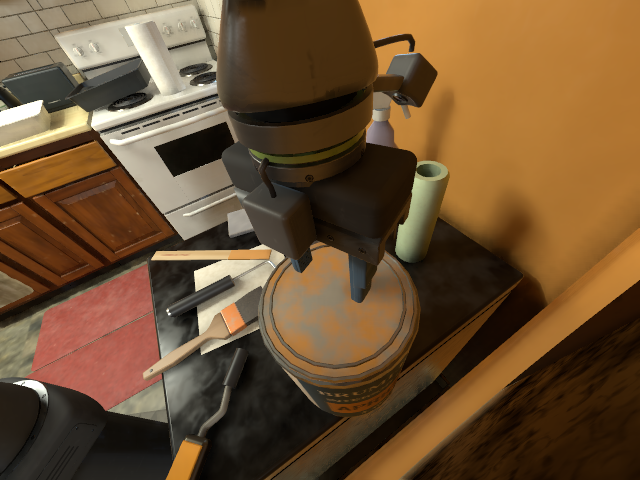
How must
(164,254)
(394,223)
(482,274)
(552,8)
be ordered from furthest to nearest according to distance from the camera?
(164,254) → (482,274) → (552,8) → (394,223)

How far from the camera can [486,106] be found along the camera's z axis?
16.46 inches

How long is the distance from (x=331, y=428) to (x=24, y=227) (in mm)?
1870

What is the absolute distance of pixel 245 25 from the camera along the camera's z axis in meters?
0.076

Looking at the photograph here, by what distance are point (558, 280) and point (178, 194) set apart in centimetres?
172.7

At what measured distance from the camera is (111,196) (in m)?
1.437

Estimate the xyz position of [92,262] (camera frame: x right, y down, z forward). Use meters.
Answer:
(-1.454, 0.144, 1.601)

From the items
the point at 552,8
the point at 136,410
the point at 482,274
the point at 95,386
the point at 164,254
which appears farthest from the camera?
the point at 95,386

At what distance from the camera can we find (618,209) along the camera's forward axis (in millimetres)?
337

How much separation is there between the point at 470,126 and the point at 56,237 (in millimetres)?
2019

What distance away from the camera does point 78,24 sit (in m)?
1.387

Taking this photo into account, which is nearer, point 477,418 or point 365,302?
point 365,302

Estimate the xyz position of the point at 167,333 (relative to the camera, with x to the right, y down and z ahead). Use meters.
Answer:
(-0.290, 0.178, 0.477)

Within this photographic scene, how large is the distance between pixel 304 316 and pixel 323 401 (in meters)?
0.111

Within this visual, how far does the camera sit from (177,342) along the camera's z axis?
18.19 inches

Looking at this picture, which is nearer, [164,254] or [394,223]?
[394,223]

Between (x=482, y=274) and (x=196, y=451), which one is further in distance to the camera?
(x=482, y=274)

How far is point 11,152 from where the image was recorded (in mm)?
1113

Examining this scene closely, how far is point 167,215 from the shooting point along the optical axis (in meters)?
1.581

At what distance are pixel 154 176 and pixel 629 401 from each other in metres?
1.757

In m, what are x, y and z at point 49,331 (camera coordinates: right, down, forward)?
(-1.630, 0.551, 1.510)

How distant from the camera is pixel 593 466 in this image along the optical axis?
0.170m

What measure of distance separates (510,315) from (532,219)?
0.265 metres
